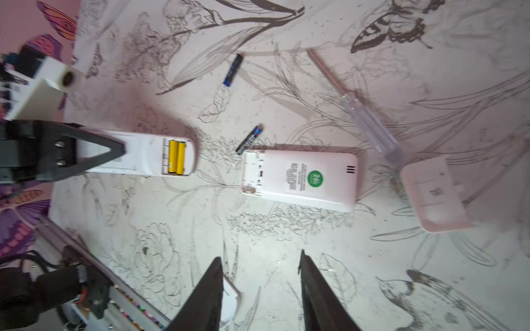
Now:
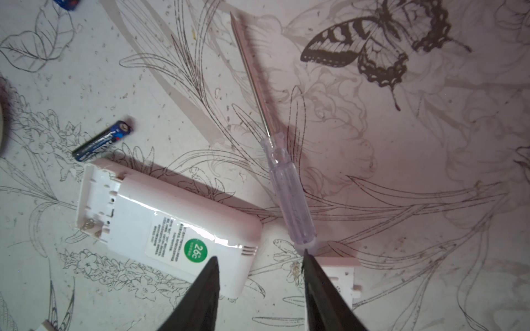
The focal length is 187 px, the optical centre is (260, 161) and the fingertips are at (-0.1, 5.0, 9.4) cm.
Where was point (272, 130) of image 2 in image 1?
[344, 94]
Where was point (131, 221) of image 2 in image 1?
[272, 173]
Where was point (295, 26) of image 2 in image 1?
[342, 39]
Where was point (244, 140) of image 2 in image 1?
[328, 109]
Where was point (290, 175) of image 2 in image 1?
[366, 113]
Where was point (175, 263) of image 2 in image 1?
[303, 191]
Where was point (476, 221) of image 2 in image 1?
out of view
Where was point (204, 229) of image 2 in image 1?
[317, 162]
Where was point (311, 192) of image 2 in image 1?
[386, 124]
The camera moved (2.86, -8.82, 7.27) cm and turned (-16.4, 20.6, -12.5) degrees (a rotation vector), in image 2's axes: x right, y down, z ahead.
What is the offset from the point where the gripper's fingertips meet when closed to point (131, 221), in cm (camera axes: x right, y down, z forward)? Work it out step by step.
Same point in image 1: (272, 173)
Lens distortion: small
Corrected for the turn = (272, 173) rotated by (16.4, -20.6, 12.5) degrees = (206, 113)
Disparity in y = 113 - 221 = -108 px
Pixels from centre = 113 - 161 = -48 px
Depth = (focal length · move down - pixels from centre · move ahead) / disparity = (187 · (-8.82) - (-48) · 7.27) / (-108) = (-1649.34 - (-348.96)) / (-108) = -1300.38 / (-108) = 12.0 cm
Right of the camera ≈ -8.3 cm
Down from the camera ≈ 3.7 cm
Offset = (right, down, depth) - fingertips = (-8.3, 3.7, 12.0) - (-0.1, 5.0, 9.4) = (-8.2, -1.3, 2.6) cm
Between the fingers? no
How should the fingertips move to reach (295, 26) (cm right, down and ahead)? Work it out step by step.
Same point in image 1: (342, 39)
Lens distortion: small, but non-square pixels can throw off triangulation
Depth by eye ≈ 11.2 cm
Right of the camera ≈ 2.1 cm
Down from the camera ≈ -7.6 cm
Offset = (right, down, depth) - fingertips = (2.1, -7.6, 11.2) - (-0.1, 5.0, 9.4) = (2.2, -12.6, 1.8) cm
Between the fingers? no
